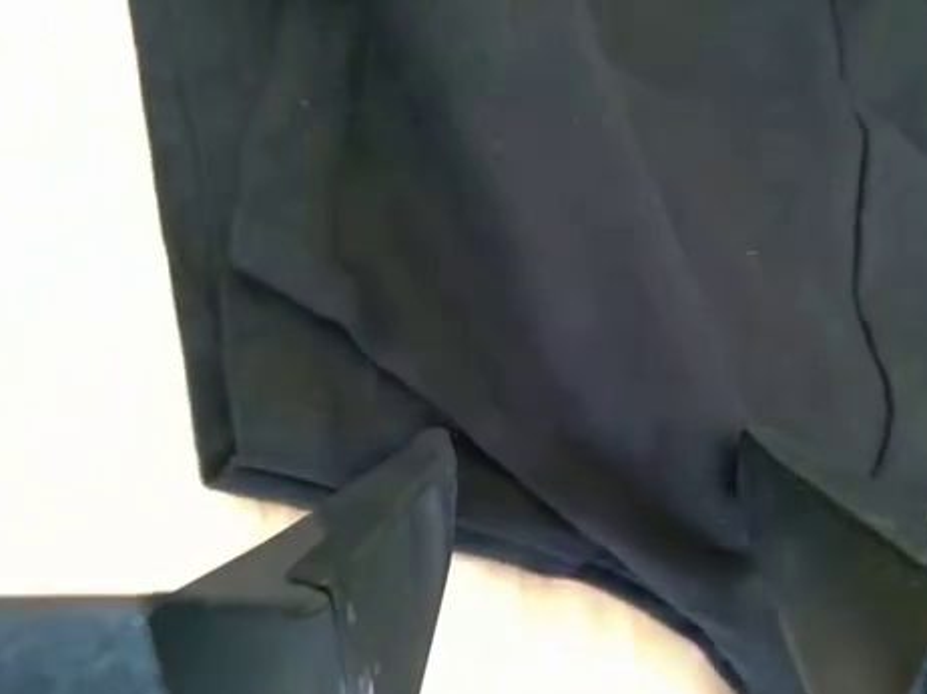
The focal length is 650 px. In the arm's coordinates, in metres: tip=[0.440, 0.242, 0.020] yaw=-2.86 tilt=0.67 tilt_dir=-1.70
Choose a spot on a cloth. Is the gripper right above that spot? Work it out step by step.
Cloth: at (592, 231)
Where the gripper would land: (576, 477)
Error right in the image ~ 0.000 m
Error up in the image ~ 0.045 m
Image right, in the arm's axes = (cos(yaw), sin(yaw)) = (cos(-2.86), sin(-2.86)) = (-0.961, -0.278)
Image up, in the arm's axes = (-sin(yaw), cos(yaw)) = (0.278, -0.961)
Move = error right * image right + error up * image up = 0.000 * (-0.961, -0.278) + 0.045 * (0.278, -0.961) = (0.013, -0.043) m
Target = tip + move = (0.440, 0.242) + (0.013, -0.043) = (0.453, 0.199) m
Length of the move = sqrt(0.013**2 + (-0.043)**2) = 0.045 m
Lined up (within 0.02 m)? 0.045 >= 0.02, so no
